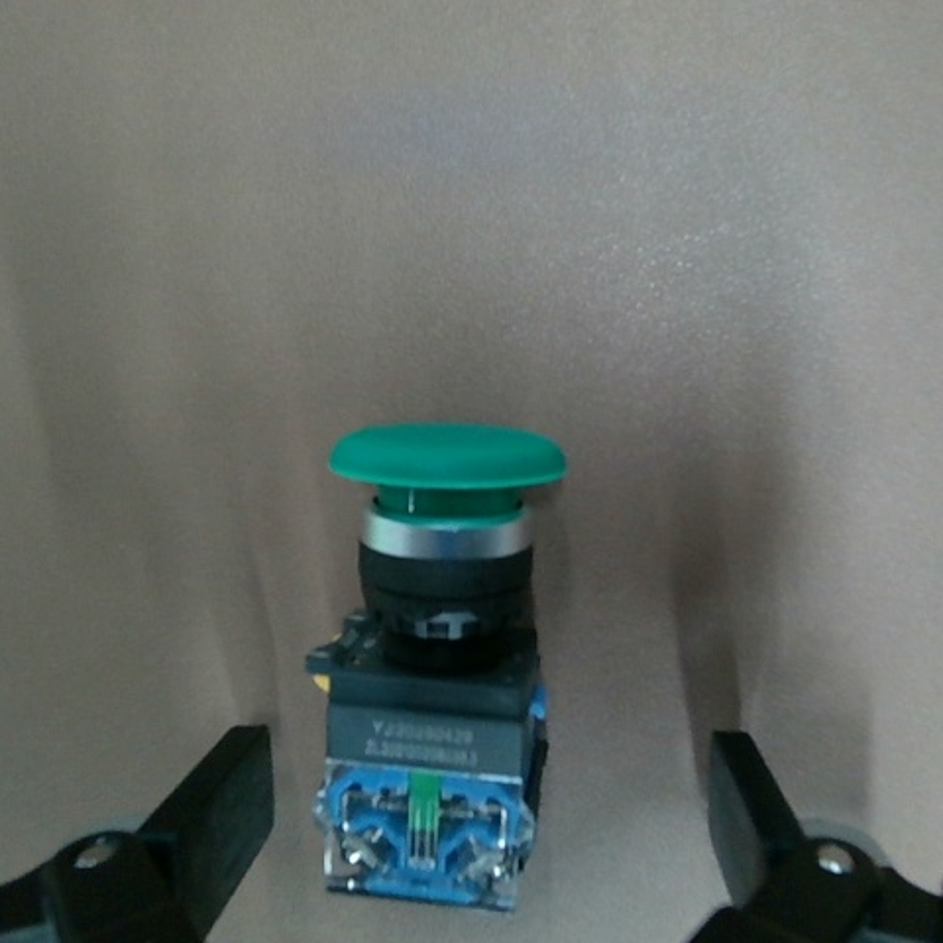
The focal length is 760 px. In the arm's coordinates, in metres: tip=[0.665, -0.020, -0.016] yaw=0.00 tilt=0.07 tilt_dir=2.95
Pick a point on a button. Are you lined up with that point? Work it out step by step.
Button: at (437, 668)
Going straight down, the gripper lands at: (499, 751)
Offset right in the picture ~ -0.005 m
Offset up in the picture ~ 0.033 m
Picture right, in the arm's axes = (cos(yaw), sin(yaw)) = (cos(0.00), sin(0.00)) = (1.000, 0.000)
Picture up, in the arm's axes = (-sin(yaw), cos(yaw)) = (0.000, 1.000)
Move = offset right * picture right + offset up * picture up = -0.005 * (1.000, 0.000) + 0.033 * (0.000, 1.000) = (-0.005, 0.033) m
Target = tip + move = (0.665, -0.020) + (-0.005, 0.033) = (0.660, 0.013) m
Distance to move = sqrt((-0.005)**2 + 0.033**2) = 0.033 m
Lined up (within 0.02 m)? 0.033 >= 0.02, so no
